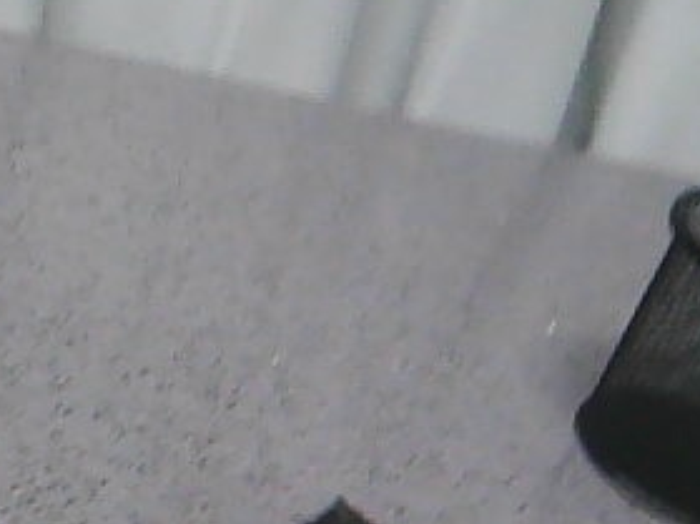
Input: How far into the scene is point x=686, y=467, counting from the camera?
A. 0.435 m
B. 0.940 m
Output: A.
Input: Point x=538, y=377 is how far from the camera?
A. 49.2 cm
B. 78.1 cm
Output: A.
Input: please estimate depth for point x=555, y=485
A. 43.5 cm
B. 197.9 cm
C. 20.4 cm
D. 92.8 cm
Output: A.
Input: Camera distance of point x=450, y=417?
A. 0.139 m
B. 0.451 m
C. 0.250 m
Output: B.
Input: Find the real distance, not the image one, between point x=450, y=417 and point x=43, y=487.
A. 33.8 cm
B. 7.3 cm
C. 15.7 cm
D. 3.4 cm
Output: C.
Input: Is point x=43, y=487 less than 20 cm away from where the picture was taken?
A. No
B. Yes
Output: A.
